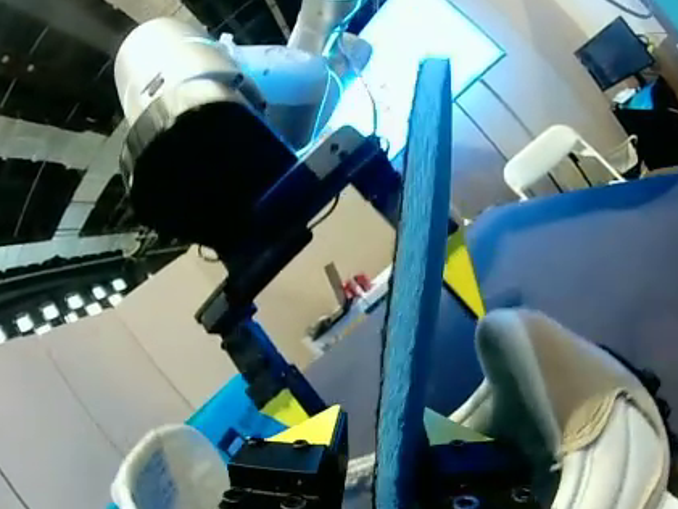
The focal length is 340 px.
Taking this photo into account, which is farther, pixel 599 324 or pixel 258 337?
pixel 599 324

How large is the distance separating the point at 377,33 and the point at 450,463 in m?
1.949

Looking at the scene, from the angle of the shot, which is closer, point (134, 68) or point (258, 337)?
point (258, 337)

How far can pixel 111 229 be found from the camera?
5.099 meters

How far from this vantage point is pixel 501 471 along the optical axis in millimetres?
61

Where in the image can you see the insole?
(408,287)

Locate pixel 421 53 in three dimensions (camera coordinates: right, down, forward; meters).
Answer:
(0.389, -1.047, 1.507)

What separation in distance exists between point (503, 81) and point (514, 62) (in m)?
0.192

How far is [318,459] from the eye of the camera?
77 millimetres

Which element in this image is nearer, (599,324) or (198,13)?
(599,324)

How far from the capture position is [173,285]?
2528mm

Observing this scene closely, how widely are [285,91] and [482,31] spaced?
61.26 inches

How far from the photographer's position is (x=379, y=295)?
5.633 ft

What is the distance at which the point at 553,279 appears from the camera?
312 mm

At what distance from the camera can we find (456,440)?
0.080 meters

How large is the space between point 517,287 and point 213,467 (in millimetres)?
372

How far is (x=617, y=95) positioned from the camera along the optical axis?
160.2 centimetres

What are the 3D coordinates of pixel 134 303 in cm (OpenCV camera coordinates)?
(-162.3, 35.0, 231.7)
